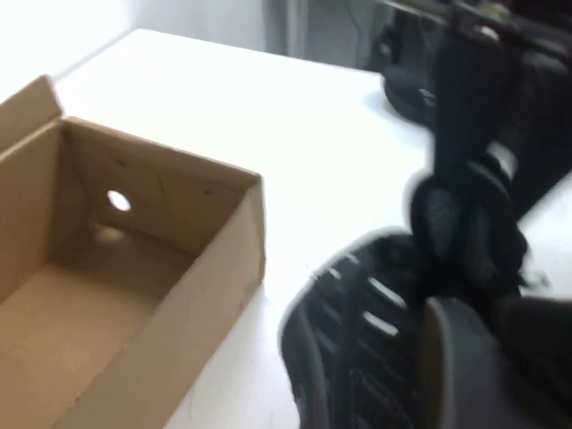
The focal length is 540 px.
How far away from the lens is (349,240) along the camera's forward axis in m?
0.556

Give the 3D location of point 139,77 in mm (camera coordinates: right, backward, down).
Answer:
(-209, -797, -212)

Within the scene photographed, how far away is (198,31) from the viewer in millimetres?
1041

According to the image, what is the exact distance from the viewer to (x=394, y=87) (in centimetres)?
72.3

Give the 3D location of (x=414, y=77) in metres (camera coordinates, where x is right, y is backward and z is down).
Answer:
(0.174, -0.716, -0.191)

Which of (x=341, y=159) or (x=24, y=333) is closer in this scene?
(x=24, y=333)

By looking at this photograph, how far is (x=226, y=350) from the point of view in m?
0.463

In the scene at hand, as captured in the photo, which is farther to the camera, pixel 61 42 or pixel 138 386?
pixel 61 42

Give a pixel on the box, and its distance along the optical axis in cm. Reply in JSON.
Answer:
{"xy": [206, 295], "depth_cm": 40.7}

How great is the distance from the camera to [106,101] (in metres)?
0.752

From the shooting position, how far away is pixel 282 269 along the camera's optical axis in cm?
52.8

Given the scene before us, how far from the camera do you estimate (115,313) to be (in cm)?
49.1

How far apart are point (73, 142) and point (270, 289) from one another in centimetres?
22.6

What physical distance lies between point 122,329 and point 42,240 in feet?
0.406

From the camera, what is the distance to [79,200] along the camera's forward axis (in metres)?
0.544

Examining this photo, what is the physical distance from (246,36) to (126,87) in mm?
504

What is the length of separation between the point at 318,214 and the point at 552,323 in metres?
0.477

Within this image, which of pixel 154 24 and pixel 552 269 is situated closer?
pixel 552 269

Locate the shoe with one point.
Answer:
(357, 357)
